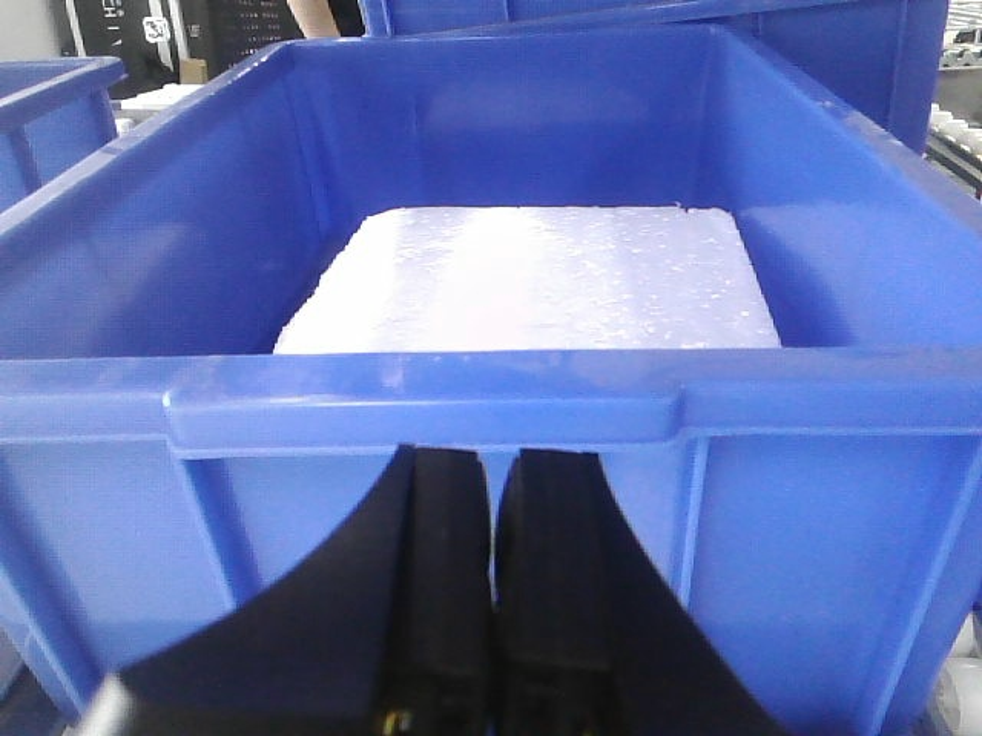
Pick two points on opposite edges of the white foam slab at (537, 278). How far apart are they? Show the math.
Real span ≈ 23.8 cm
Opposite edges: (320, 281), (756, 276)
Span in pixels = √((756 - 320)² + (281 - 276)²) = 436 px
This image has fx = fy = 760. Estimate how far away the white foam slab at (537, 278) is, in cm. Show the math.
Depth = focal length × real span / span in pixels = 760 × 23.8 / 436 = 41.5 cm
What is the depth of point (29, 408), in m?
0.188
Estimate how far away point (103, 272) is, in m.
0.315
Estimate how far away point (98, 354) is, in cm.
30.8
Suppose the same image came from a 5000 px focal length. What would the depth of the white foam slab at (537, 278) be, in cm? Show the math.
Depth = focal length × real span / span in pixels = 5000 × 23.8 / 436 = 272.9 cm
